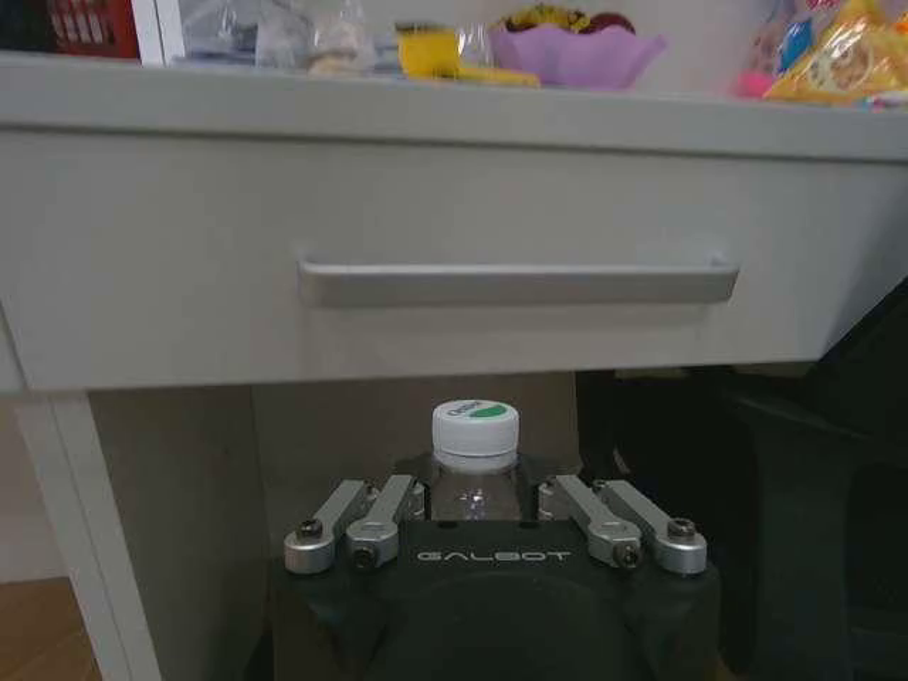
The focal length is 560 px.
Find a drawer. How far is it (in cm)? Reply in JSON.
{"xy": [152, 247], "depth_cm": 24.8}
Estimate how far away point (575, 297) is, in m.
0.289
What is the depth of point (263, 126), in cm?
23.7
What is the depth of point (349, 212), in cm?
26.4
